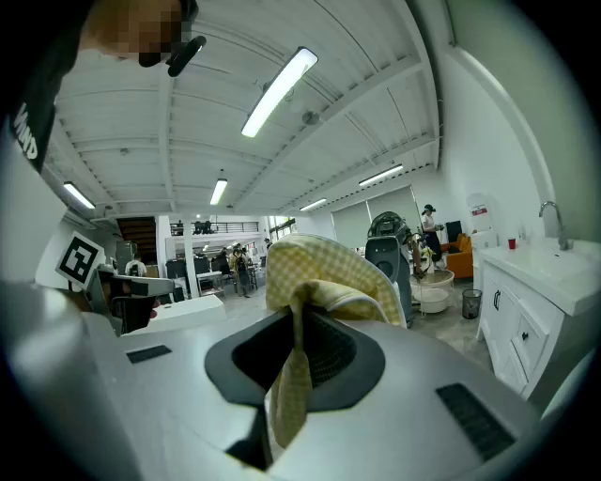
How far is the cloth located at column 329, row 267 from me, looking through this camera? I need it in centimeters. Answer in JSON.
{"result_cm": 11.0}
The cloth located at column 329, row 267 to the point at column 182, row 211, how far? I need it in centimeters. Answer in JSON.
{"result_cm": 487.2}
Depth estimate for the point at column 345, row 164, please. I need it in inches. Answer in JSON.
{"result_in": 125.0}
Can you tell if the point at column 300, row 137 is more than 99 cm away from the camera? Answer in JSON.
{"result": true}
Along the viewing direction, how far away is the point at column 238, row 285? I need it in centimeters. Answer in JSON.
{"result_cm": 382.3}
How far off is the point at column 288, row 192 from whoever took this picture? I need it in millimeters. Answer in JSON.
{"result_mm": 4294}
